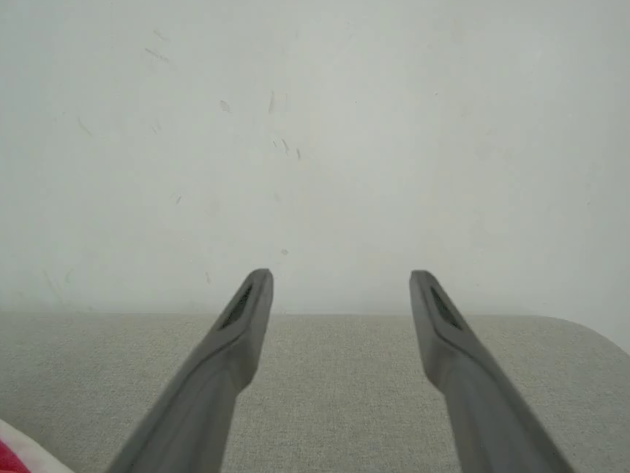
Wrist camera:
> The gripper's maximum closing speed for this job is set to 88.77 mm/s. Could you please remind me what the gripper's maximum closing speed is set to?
88.77 mm/s
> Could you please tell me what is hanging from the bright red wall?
The wall is white, with nothing hanging on it.
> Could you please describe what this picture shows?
Two grey gripper fingers reach over a grey fabric surface in front of a scuffed white wall, with a bit of something red and white in the lower left corner.
> I'd like the distance from the camera to the point at (345,381). In centimetres, please.
33.6 cm from the camera.
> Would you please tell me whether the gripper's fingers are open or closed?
The gripper's fingers are open, with a gap between them.
> What's the depth to the spot at pixel (441,327)? In centimetres, please.
About 8.0 cm.
> Between the spot at pixel (311,157) and the point at (345,381), what's the distance? In centimetres, please.
30.6 cm
